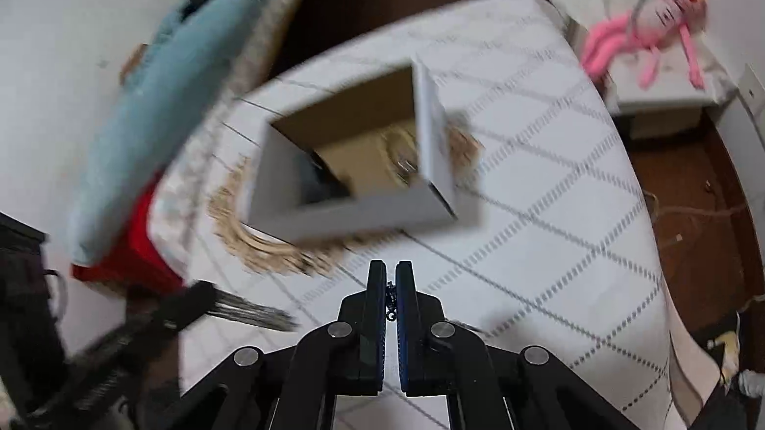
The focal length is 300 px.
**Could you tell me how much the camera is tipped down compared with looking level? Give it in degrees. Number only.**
56

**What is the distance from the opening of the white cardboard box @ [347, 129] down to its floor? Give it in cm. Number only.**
7.1

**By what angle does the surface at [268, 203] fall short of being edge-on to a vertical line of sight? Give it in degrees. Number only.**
0

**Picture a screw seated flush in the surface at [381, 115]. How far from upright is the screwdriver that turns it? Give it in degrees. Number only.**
86

